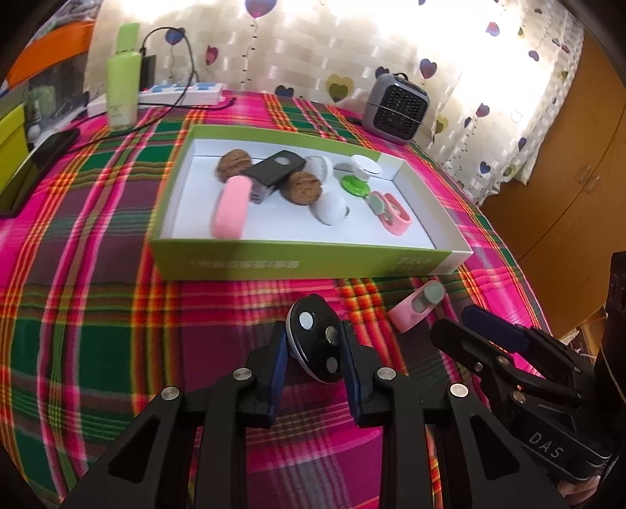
Between the spot at pixel <470, 219> and the spot at pixel <307, 225>, the one closer to the camera is the spot at pixel <307, 225>.
Between the spot at pixel <360, 403> and the spot at pixel <306, 173>, the one closer to the camera is the spot at pixel <360, 403>.
Between the spot at pixel <146, 109> and the spot at pixel <200, 233>, the one closer to the camera is the spot at pixel <200, 233>.
Going straight from the spot at pixel <306, 173> to the spot at pixel <307, 225> covers four centimetres.
The spot at pixel <174, 134> has a depth from the camera of twenty-two centimetres.
The 3D distance between the spot at pixel <470, 219> and the spot at pixel <200, 233> comes to thirty-seven centimetres.
